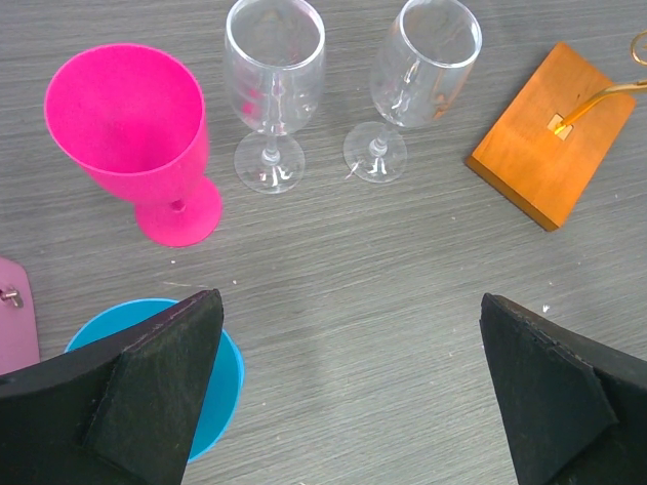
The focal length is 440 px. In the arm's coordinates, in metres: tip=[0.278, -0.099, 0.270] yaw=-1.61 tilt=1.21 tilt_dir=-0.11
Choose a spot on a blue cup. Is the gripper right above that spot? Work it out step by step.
Blue cup: pixel (226, 397)
Where the gripper would land: (295, 360)
Error right in the picture ≈ -0.054 m
Error up in the picture ≈ -0.031 m
Picture right, in the arm's axes = (cos(yaw), sin(yaw)) = (cos(-1.61), sin(-1.61)) = (-0.039, -0.999)
Picture up, in the arm's axes = (-sin(yaw), cos(yaw)) = (0.999, -0.039)
Move = error right · picture right + error up · picture up = -0.054 · (-0.039, -0.999) + (-0.031) · (0.999, -0.039) = (-0.029, 0.055) m
Target = tip + move = (0.278, -0.099) + (-0.029, 0.055) = (0.249, -0.044) m
Length of the move = √((-0.029)² + 0.055²) = 0.062 m
Lined up (within 0.02 m)? 0.062 ≥ 0.02, so no
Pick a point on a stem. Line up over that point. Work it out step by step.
Stem: pixel (272, 153)
Where the gripper would land: (295, 360)
Error right in the picture ≈ -0.032 m
Error up in the picture ≈ 0.191 m
Picture right, in the arm's axes = (cos(yaw), sin(yaw)) = (cos(-1.61), sin(-1.61)) = (-0.039, -0.999)
Picture up, in the arm's axes = (-sin(yaw), cos(yaw)) = (0.999, -0.039)
Move = error right · picture right + error up · picture up = -0.032 · (-0.039, -0.999) + 0.191 · (0.999, -0.039) = (0.192, 0.025) m
Target = tip + move = (0.278, -0.099) + (0.192, 0.025) = (0.470, -0.074) m
Length of the move = √(0.192² + 0.025²) = 0.194 m
Already lined up (within 0.02 m)? 0.194 ≥ 0.02, so no
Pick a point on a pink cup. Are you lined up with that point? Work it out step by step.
Pink cup: pixel (123, 99)
Where the gripper would land: (295, 360)
Error right in the picture ≈ -0.127 m
Error up in the picture ≈ 0.150 m
Picture right, in the arm's axes = (cos(yaw), sin(yaw)) = (cos(-1.61), sin(-1.61)) = (-0.039, -0.999)
Picture up, in the arm's axes = (-sin(yaw), cos(yaw)) = (0.999, -0.039)
Move = error right · picture right + error up · picture up = -0.127 · (-0.039, -0.999) + 0.150 · (0.999, -0.039) = (0.155, 0.121) m
Target = tip + move = (0.278, -0.099) + (0.155, 0.121) = (0.433, 0.022) m
Length of the move = √(0.155² + 0.121²) = 0.197 m
Lined up (within 0.02 m)? 0.197 ≥ 0.02, so no
